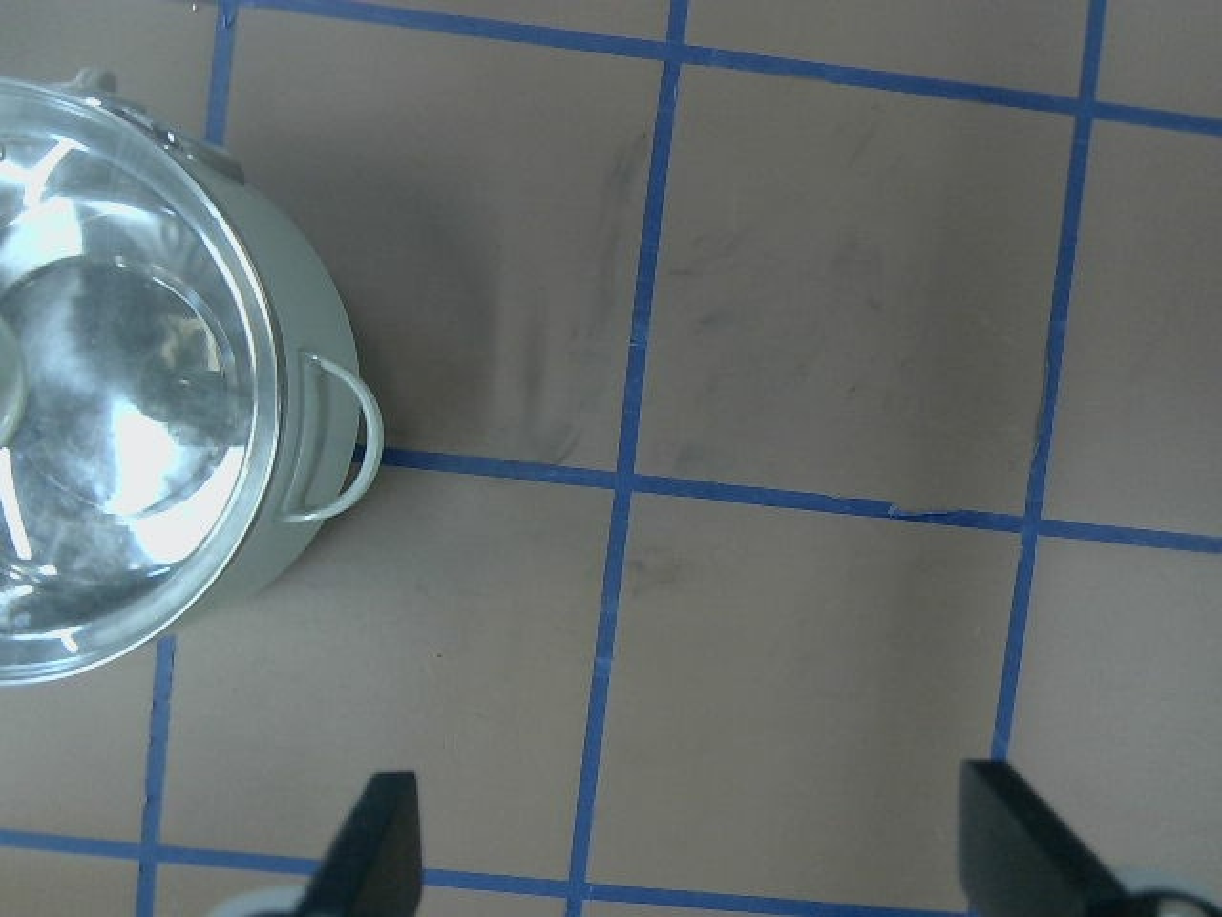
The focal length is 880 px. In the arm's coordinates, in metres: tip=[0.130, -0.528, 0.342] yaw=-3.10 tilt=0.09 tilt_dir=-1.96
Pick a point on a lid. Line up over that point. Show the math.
Lid: pixel (138, 342)
Where the gripper would land: (616, 557)
Offset right in the picture ≈ -0.227 m
Offset up in the picture ≈ 0.115 m
Picture right, in the arm's axes = (cos(yaw), sin(yaw)) = (cos(-3.10), sin(-3.10)) = (-0.999, -0.042)
Picture up, in the arm's axes = (-sin(yaw), cos(yaw)) = (0.042, -0.999)
Move = offset right × picture right + offset up × picture up = -0.227 × (-0.999, -0.042) + 0.115 × (0.042, -0.999) = (0.232, -0.105) m
Goal = tip + move = (0.130, -0.528) + (0.232, -0.105) = (0.362, -0.633) m
Length of the move = √(0.232² + (-0.105)²) = 0.255 m
Lined up already (within 0.02 m)? 0.255 ≥ 0.02, so no
